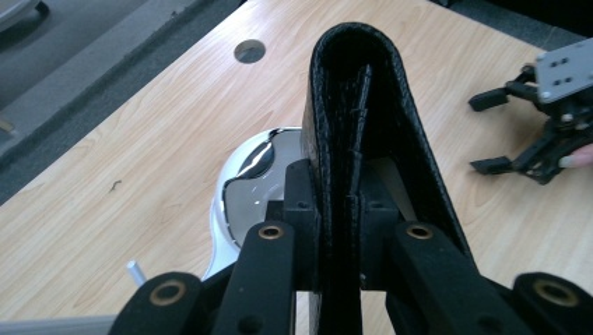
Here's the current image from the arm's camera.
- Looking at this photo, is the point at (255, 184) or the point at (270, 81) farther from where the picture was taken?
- Ranking the point at (255, 184) and the point at (270, 81) by depth, the farther comes out as the point at (270, 81).
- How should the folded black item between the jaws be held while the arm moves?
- Keep a steady, moderate grip on both sides so it doesn't slip out or get crushed.
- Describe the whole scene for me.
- A black gripper in the foreground is holding a folded black item above a light wood-grain table. Behind it on the table is a round white object with a shiny, reflective top, and another gripper with black fingers reaches in from the right. Dark grey flooring shows beyond the table's edge.
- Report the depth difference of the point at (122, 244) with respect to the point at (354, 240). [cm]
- The depth gap between the point at (354, 240) and the farther point at (122, 244) is 27.4 cm.
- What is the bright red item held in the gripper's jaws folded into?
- The item in the jaws is black, not red, and it's folded over into a loop at the top.
